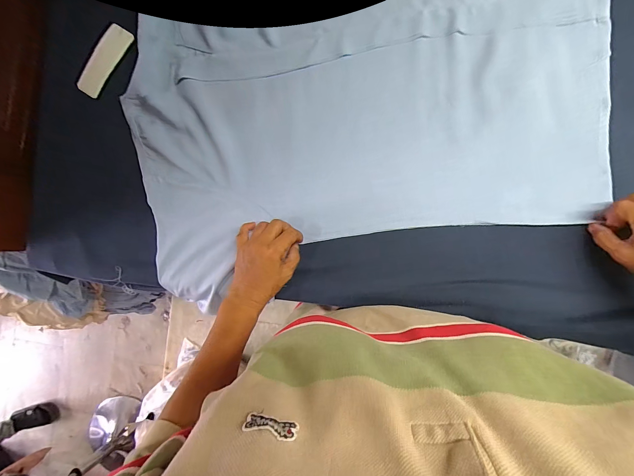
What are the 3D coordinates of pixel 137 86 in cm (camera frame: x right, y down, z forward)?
(-27.6, -23.3, 43.3)

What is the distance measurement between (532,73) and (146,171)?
1.852 feet

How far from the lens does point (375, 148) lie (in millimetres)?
404

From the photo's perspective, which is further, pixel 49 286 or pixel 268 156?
pixel 49 286

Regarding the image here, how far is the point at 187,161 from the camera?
436 mm

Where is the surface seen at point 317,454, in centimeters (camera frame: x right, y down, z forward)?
(0.0, 11.4, 14.8)

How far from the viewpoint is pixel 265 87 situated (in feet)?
1.380

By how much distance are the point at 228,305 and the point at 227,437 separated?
0.204m

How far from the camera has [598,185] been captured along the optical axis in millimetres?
360

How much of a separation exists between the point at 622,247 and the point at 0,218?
3.280 ft

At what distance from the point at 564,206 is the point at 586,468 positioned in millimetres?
335

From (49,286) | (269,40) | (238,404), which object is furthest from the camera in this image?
(49,286)

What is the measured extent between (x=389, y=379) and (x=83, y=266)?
1.686 ft

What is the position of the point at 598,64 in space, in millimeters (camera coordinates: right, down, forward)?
(364, -224, 364)

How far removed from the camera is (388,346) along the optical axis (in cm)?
23.9

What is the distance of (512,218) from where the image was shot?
368 mm

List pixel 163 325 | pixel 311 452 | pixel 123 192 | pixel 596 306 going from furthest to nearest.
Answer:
1. pixel 163 325
2. pixel 123 192
3. pixel 596 306
4. pixel 311 452

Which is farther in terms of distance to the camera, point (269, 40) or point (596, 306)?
point (269, 40)

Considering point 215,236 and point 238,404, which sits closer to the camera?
point 238,404

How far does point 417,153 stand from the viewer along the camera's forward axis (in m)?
0.393

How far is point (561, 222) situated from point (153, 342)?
157.3 centimetres

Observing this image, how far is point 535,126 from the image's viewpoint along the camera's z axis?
36.6 cm

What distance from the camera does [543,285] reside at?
37.8 cm
